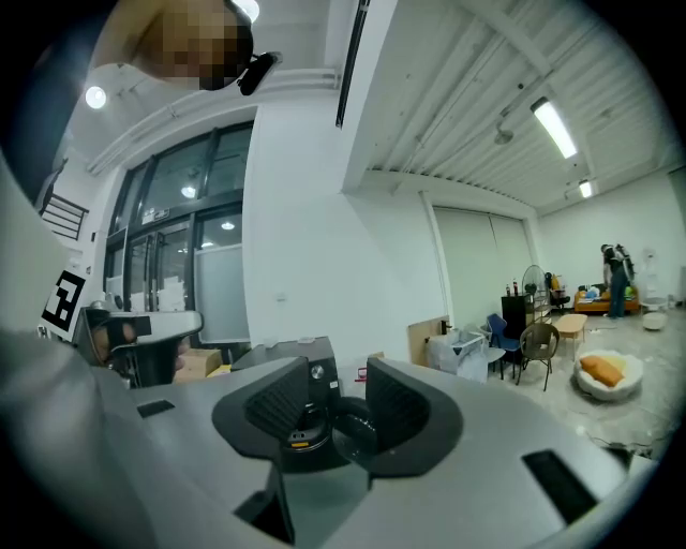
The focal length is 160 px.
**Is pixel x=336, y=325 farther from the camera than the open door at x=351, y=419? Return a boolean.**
True

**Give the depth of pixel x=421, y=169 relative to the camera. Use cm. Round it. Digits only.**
170

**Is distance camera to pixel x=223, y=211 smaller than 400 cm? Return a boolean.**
True

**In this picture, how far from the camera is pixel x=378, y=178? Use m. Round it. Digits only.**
1.73

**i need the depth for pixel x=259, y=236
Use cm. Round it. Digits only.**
153

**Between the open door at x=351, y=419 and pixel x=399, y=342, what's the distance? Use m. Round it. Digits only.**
1.22

